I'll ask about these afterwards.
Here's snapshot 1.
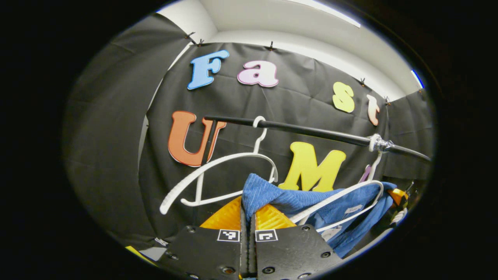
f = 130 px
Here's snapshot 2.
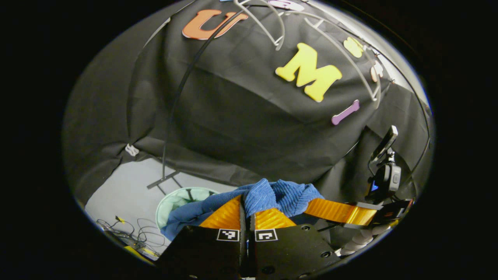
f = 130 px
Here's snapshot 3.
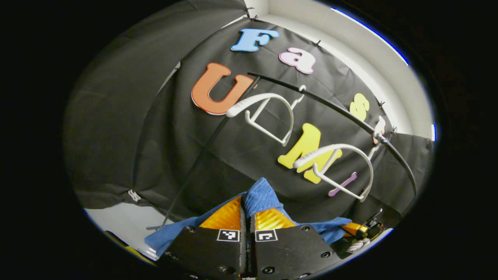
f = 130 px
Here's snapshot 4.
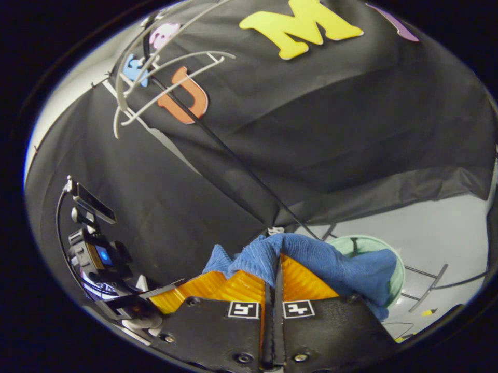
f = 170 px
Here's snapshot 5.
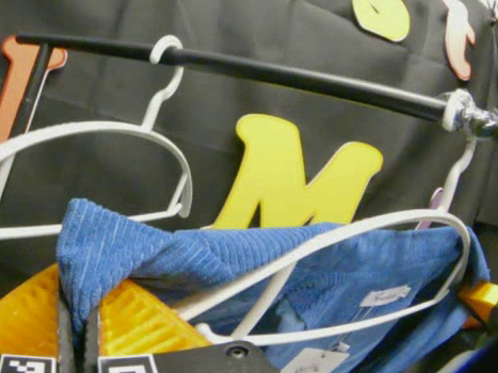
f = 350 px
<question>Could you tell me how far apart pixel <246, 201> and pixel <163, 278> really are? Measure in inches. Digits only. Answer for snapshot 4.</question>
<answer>37.1</answer>
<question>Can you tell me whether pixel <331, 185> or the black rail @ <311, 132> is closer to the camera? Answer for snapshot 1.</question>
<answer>black rail @ <311, 132></answer>
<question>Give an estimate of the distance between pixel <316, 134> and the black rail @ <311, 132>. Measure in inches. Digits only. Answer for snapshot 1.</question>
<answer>0.4</answer>
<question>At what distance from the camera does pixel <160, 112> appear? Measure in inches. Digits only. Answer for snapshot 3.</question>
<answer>22.9</answer>
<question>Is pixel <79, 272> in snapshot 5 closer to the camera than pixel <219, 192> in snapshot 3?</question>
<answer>Yes</answer>
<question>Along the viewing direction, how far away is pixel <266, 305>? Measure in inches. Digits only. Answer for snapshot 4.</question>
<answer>2.8</answer>
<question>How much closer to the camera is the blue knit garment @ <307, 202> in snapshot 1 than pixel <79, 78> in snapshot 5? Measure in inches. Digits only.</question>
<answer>14.3</answer>
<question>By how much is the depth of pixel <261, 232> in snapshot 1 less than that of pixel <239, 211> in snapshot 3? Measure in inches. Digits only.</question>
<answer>1.5</answer>
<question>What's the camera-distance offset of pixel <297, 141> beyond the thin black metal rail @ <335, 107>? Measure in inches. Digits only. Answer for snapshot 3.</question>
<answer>14.9</answer>
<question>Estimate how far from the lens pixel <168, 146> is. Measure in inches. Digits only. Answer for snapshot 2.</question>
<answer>31.4</answer>
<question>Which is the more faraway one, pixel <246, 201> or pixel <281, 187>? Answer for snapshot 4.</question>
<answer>pixel <246, 201></answer>
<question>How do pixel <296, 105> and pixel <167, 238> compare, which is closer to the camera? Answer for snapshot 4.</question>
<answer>pixel <296, 105></answer>
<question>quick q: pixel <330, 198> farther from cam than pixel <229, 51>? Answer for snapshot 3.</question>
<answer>Yes</answer>
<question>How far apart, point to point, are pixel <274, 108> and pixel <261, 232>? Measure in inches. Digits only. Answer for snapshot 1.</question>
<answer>23.1</answer>
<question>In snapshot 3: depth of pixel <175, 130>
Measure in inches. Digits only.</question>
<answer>24.1</answer>
